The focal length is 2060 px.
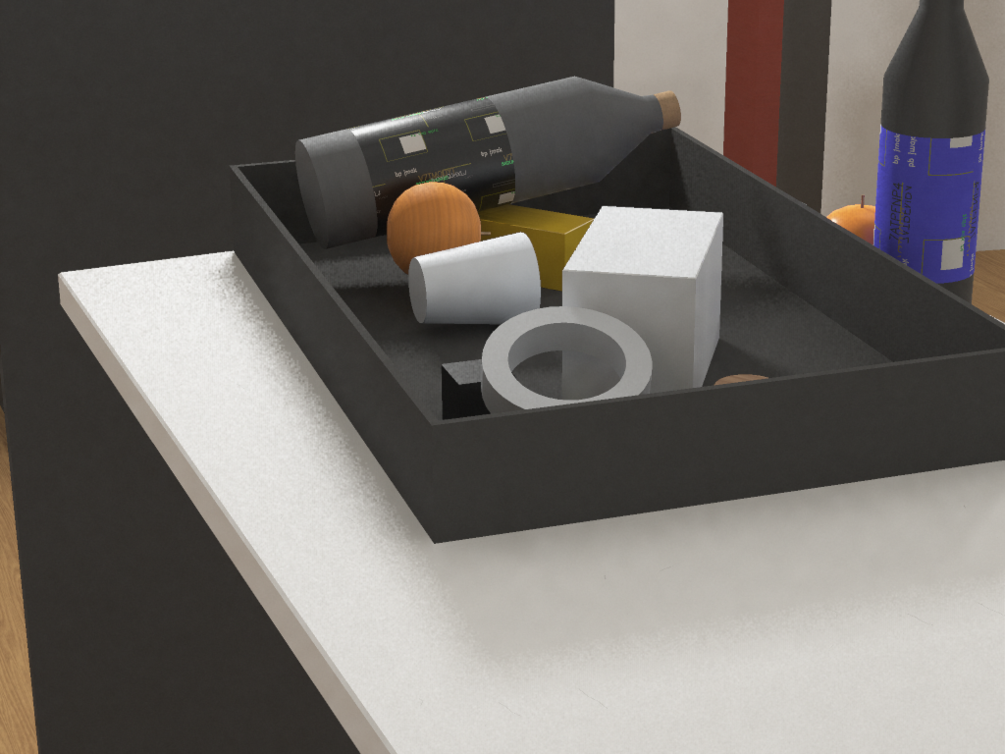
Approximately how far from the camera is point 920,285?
4.681 feet

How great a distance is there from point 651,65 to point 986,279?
2.663 ft

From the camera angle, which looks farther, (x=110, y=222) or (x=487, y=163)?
(x=110, y=222)

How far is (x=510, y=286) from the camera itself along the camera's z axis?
1.513 meters

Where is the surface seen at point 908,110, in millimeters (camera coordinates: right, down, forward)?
(293, -192, 1489)

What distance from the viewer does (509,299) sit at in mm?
1517

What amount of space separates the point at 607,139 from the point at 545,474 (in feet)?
1.624

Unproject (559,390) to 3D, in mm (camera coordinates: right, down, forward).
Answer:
(40, 9, 1430)

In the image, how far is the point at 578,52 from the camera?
7.031 feet

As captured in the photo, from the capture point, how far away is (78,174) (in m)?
1.980

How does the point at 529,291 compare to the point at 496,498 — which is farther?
the point at 529,291

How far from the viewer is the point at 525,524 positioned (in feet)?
4.018

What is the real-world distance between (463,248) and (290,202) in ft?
0.870

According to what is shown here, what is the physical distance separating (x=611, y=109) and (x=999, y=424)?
0.477 meters

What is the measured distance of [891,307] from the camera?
147.0 cm

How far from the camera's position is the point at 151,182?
2.011 metres

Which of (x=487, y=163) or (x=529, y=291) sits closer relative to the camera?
(x=529, y=291)

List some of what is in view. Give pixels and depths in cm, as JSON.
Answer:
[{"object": "bottle", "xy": [475, 152], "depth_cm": 161.2}, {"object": "cup", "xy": [476, 282], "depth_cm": 150.9}]
